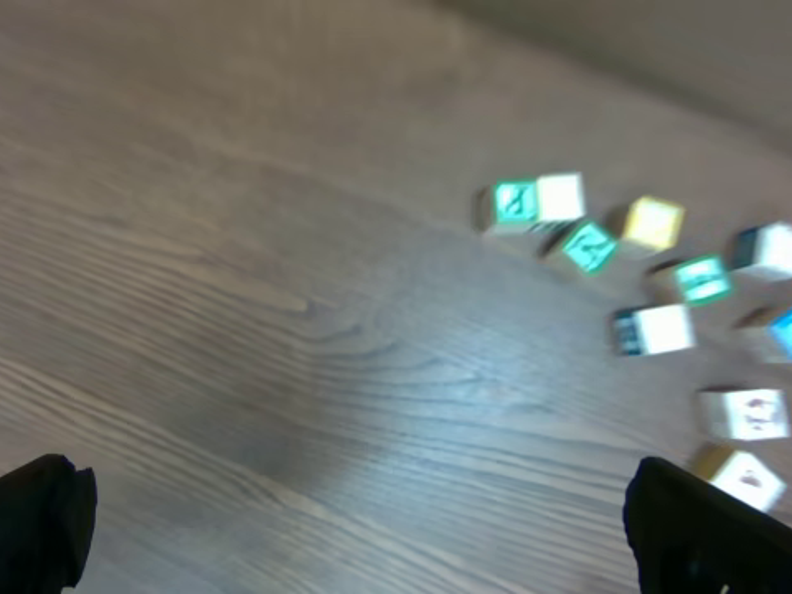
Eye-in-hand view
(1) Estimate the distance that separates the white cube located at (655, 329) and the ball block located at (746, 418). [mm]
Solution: 80 mm.
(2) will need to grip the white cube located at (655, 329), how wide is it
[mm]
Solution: 30 mm.
